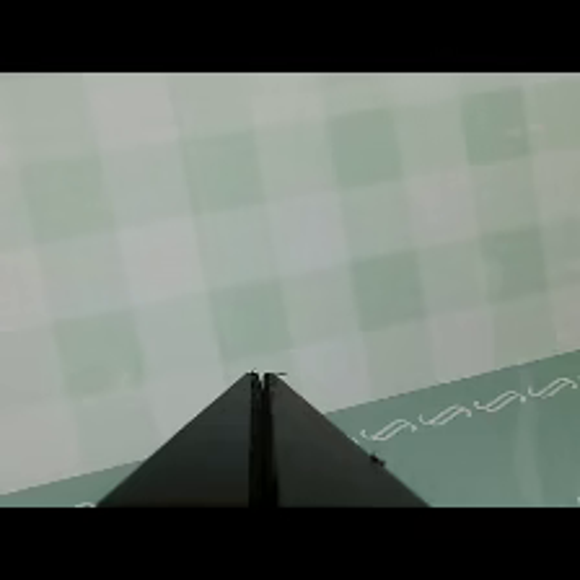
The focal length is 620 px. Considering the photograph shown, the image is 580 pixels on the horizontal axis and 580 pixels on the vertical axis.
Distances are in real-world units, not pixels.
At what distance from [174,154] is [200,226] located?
0.04 meters

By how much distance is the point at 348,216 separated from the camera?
0.34 meters

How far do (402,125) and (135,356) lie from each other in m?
0.19

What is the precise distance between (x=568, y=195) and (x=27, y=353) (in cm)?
31.2

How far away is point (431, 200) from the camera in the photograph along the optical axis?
1.133ft

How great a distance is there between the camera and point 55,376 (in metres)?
0.31

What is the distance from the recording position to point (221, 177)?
0.32m

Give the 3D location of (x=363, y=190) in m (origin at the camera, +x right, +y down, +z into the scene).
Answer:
(0.050, -0.059, 0.336)

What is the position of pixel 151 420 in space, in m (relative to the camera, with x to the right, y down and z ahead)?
(-0.061, 0.062, 0.321)

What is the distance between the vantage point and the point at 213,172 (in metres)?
0.32

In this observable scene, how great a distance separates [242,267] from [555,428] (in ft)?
0.70

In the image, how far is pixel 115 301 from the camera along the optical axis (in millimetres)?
312

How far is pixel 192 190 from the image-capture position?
0.32m

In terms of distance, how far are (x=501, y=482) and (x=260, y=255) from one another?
0.20m

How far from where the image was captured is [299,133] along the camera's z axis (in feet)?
1.07

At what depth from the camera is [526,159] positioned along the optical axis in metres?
0.36

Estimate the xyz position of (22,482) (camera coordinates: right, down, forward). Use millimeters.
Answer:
(-124, 91, 310)

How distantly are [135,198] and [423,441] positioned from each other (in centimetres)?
20.8
